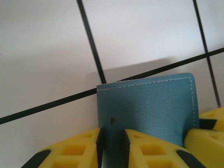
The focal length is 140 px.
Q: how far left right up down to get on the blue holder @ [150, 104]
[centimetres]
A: Right by 2.5 cm, up by 1.9 cm
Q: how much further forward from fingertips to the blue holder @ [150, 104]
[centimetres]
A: Approx. 0.8 cm
